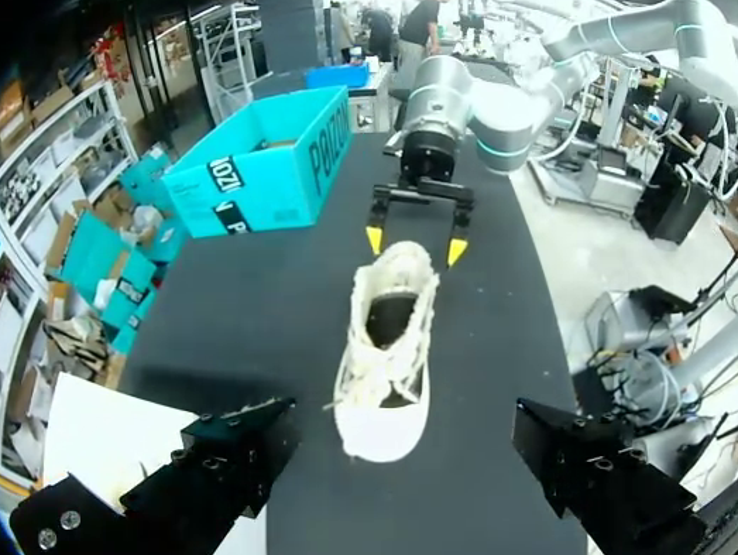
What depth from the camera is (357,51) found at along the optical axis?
2038 millimetres

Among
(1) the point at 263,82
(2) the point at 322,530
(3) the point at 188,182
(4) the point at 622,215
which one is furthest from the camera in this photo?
(4) the point at 622,215

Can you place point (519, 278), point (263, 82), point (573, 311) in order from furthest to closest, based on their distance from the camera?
1. point (263, 82)
2. point (573, 311)
3. point (519, 278)

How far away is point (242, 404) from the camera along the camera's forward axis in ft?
1.058

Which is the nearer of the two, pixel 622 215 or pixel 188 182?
pixel 188 182

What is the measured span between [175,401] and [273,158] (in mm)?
376

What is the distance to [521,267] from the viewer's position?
0.415m

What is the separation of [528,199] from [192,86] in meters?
3.921

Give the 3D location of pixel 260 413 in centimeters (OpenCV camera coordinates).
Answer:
(-3.7, 4.3, 8.6)

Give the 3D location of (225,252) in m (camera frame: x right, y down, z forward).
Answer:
(-0.267, -0.050, 0.506)

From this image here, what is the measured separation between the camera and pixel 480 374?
31.7cm

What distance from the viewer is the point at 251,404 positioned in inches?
12.68

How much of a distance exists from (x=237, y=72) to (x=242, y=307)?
3.713 meters

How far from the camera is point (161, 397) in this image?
33.2 cm

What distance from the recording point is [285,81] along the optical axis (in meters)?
1.346

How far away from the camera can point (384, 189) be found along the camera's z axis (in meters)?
0.389

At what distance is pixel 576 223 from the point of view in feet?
5.098

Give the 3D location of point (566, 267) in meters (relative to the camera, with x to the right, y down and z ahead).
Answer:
(1.034, -0.071, 1.327)

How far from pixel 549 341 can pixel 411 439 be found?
0.224 m

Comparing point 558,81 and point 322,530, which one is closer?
point 322,530

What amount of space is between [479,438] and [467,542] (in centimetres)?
12.0

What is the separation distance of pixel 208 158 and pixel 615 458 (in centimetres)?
74.8

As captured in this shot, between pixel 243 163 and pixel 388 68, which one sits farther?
pixel 388 68
